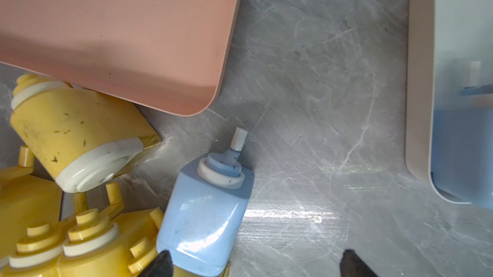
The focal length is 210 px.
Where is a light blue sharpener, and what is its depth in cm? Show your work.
Pixel: (213, 185)
Opposite edges: (174, 186), (245, 210)
Size in the image = √((245 - 174)² + (210 - 186)²) = 75 px
True size ≈ 5.1 cm
Depth = focal length × true size / size in the image = 210 × 5.1 / 75 = 14.3 cm
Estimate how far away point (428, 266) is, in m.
0.22
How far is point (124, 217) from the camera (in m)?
0.21
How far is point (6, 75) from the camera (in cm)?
22.4
